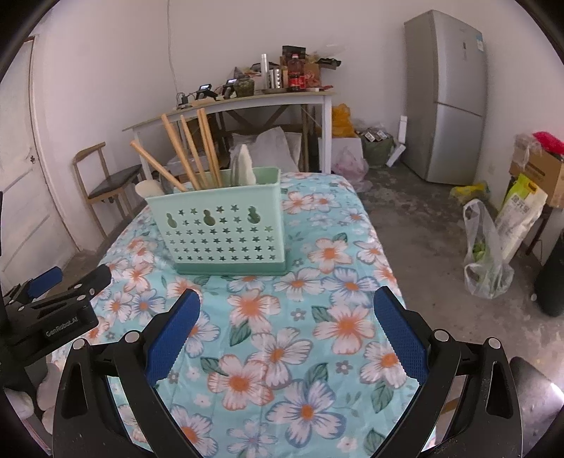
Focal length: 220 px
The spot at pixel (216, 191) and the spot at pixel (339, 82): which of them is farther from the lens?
Probably the spot at pixel (339, 82).
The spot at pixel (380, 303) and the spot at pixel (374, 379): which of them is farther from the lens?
Probably the spot at pixel (374, 379).
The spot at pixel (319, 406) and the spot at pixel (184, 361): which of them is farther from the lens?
Probably the spot at pixel (184, 361).
